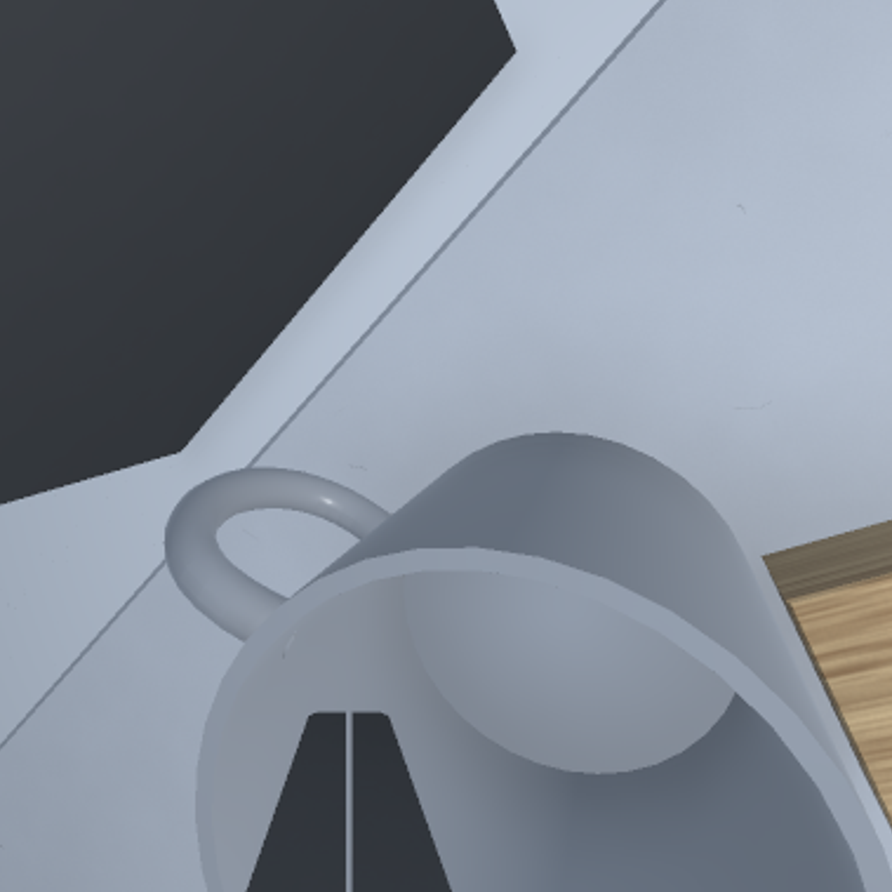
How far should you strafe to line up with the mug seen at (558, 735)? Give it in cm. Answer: My estimate is 5.5 centimetres to the right.
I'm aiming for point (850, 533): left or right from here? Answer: Right for point (850, 533).
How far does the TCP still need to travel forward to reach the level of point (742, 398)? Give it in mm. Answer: Roughly 83 millimetres ahead of the tips.
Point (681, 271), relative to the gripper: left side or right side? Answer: The answer is right.
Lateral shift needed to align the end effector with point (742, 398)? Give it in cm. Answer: 9.4 centimetres to the right, more or less.
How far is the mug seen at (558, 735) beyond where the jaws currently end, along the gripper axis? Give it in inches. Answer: It's 3.5 inches.
